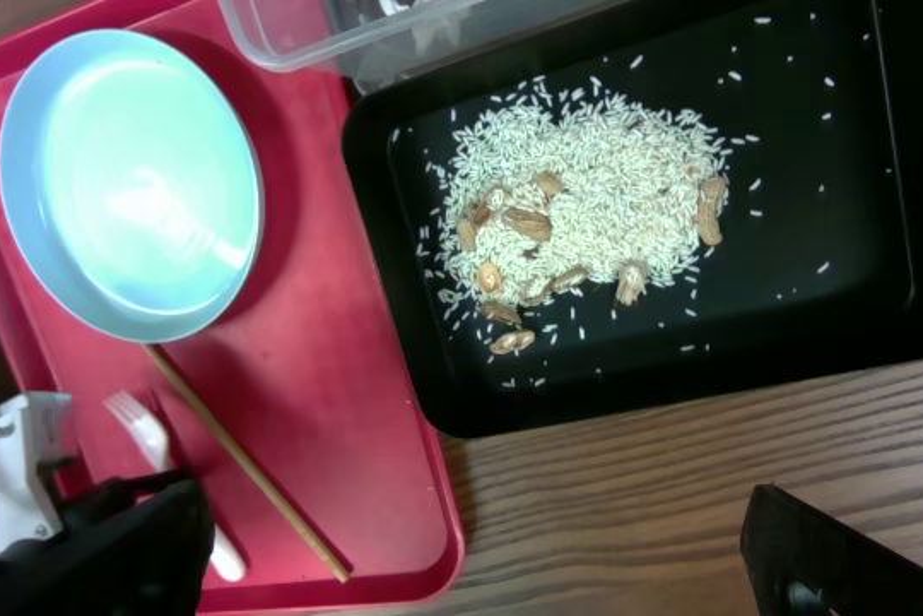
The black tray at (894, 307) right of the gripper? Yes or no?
yes
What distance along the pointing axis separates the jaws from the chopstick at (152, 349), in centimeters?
I'd say 25.5 cm.
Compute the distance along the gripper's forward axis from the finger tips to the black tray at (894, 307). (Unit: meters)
The black tray at (894, 307): 0.184 m.
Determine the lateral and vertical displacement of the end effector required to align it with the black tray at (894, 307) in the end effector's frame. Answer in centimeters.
Go 21.2 cm to the right and 4.5 cm down.
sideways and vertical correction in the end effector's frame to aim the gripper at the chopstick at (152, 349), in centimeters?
The sideways and vertical offset from the gripper's axis to the chopstick at (152, 349) is 22.2 cm to the left and 11.1 cm down.
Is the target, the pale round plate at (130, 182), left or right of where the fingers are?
Left, as far as I can tell.
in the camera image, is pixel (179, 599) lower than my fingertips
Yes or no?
Yes.
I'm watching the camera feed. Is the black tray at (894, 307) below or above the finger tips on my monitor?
In the camera image, the black tray at (894, 307) is above the finger tips.
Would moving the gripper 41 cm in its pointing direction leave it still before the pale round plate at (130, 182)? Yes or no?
no
